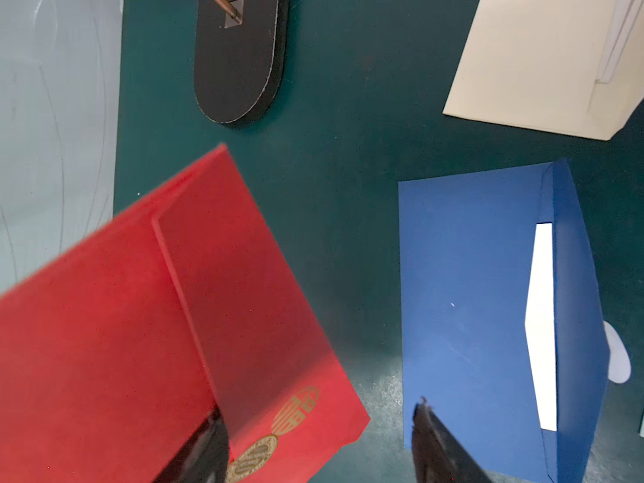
**If x runs from the photo's left edge rightward, is the gold emblem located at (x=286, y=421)'s x minus the red envelope located at (x=43, y=410)'s x negative?**
no

**If the robot was trying to centre the blue envelope located at (x=477, y=221), did its aim overshoot to the left?**
yes

**After a horizontal flip of the image, would the red envelope located at (x=43, y=410) sit on the left side of the gold seal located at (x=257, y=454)?**
no

**Which piece, left or right, would the blue envelope located at (x=477, y=221) land in if the picture were sliced top to bottom at a point between the gold seal and the blue envelope located at (x=477, y=221)?**
right

